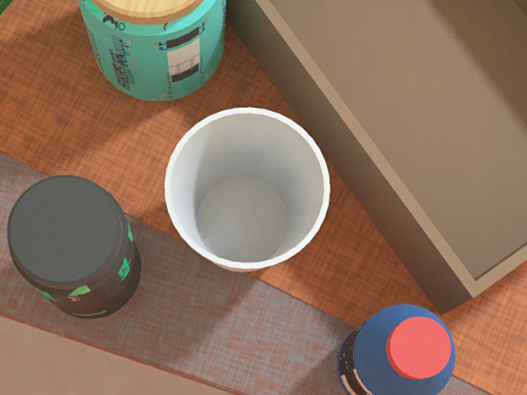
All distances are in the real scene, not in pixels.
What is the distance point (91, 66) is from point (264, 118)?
156mm

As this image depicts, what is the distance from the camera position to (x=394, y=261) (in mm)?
710

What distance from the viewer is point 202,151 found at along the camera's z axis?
2.122 feet

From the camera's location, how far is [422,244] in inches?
25.35

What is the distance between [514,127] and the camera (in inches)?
28.69

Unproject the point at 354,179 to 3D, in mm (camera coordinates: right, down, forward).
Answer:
(55, -11, 691)

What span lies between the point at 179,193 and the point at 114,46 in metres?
0.090

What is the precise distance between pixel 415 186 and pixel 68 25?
0.244m

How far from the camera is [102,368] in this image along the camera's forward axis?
4.291ft

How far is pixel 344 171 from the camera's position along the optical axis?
0.701 metres

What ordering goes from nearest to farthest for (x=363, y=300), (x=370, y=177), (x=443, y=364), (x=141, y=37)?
(x=443, y=364), (x=141, y=37), (x=370, y=177), (x=363, y=300)

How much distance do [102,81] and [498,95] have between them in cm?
25.3

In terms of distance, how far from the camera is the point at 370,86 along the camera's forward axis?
0.730m

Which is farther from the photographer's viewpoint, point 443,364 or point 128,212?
point 128,212

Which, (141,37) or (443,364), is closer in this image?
(443,364)

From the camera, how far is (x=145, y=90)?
27.43 inches

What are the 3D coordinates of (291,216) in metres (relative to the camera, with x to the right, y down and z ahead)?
(0.017, 0.012, 0.698)
